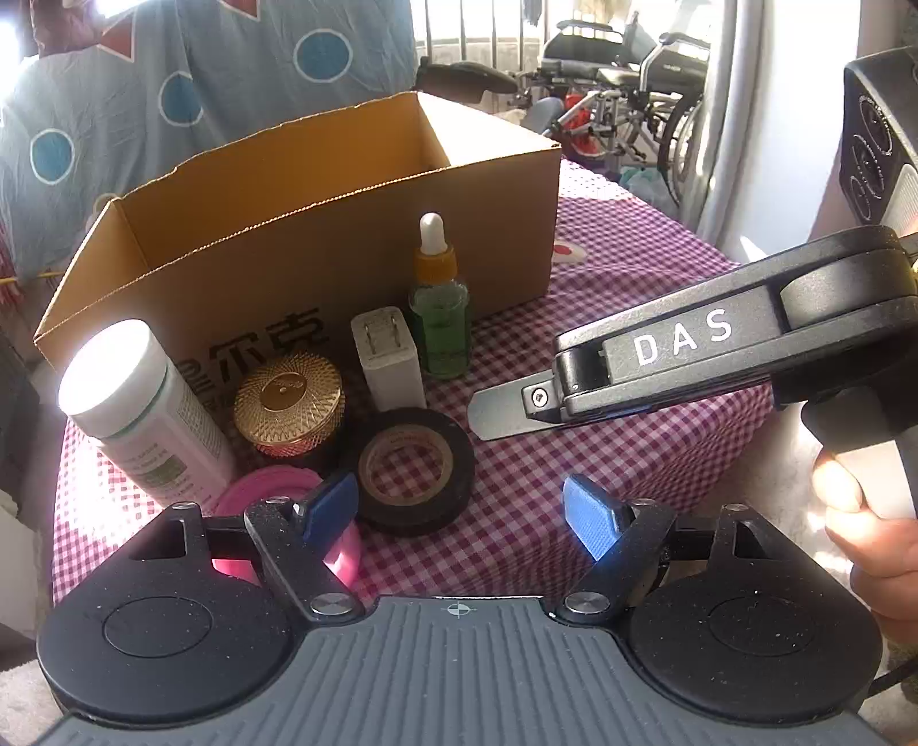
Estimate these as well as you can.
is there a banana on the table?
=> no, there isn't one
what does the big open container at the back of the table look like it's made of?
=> brown cardboard
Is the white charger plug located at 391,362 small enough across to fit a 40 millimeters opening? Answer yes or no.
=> yes
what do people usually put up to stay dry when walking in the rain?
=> an umbrella
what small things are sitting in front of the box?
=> white bottle, gold-lidded jar, charger plug, dropper bottle, black tape, pink ring-shaped item
